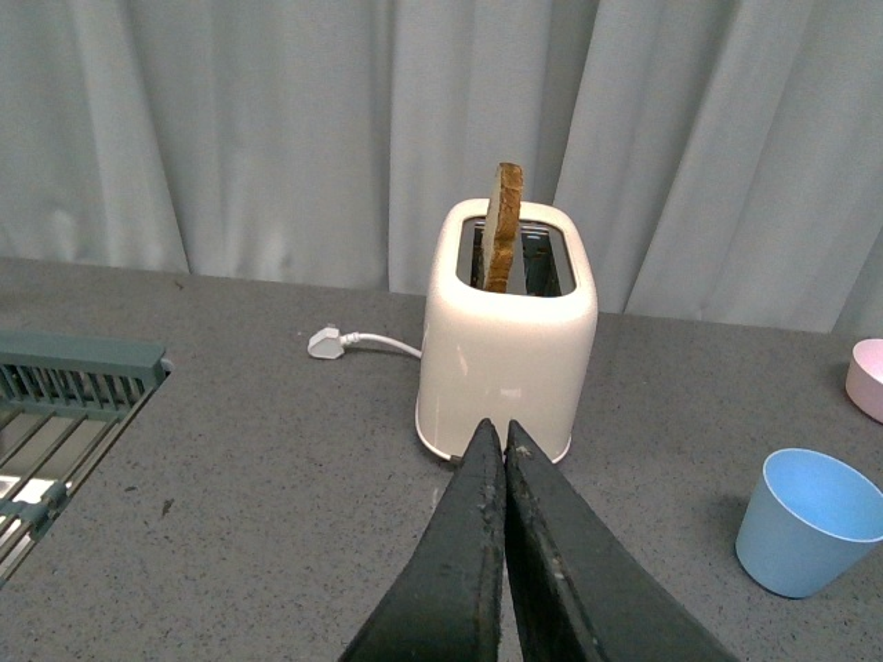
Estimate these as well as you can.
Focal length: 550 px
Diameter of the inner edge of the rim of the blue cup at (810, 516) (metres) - 0.072 metres
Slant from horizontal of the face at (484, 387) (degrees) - 88°
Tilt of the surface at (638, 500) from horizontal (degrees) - 0°
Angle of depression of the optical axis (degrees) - 33°
